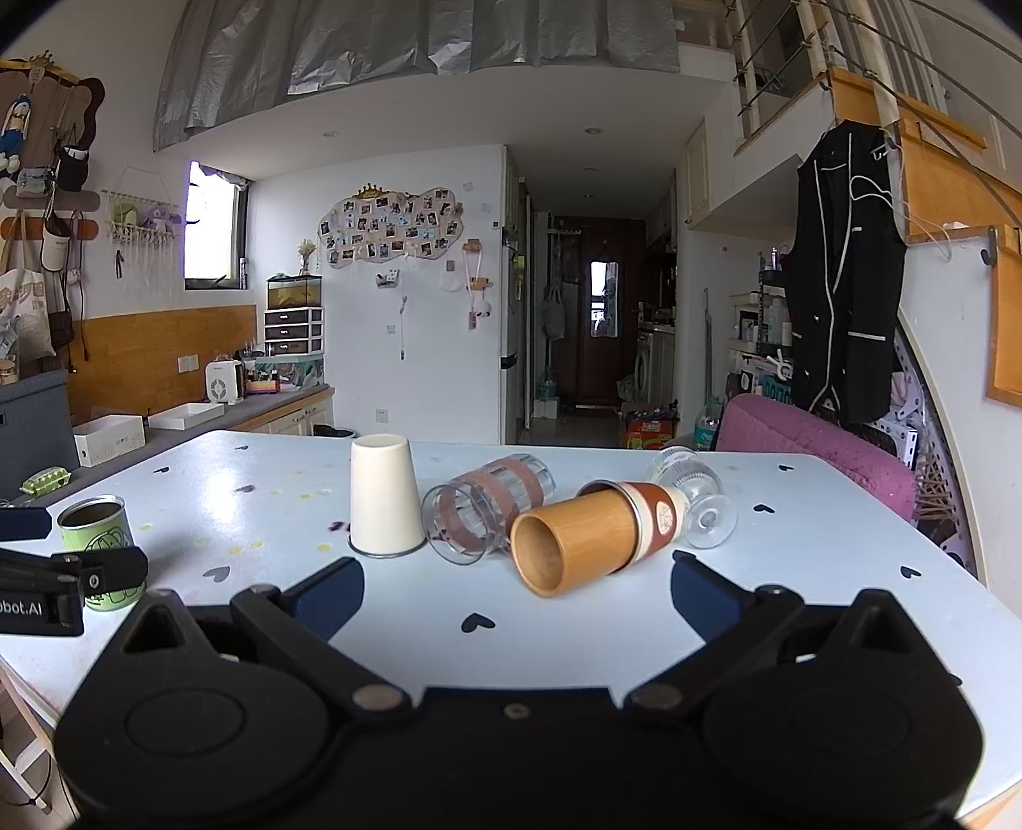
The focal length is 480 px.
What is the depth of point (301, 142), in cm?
198.8
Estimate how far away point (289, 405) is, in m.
2.291
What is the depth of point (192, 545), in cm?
40.8
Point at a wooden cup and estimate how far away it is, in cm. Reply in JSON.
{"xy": [569, 543], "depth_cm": 33.9}
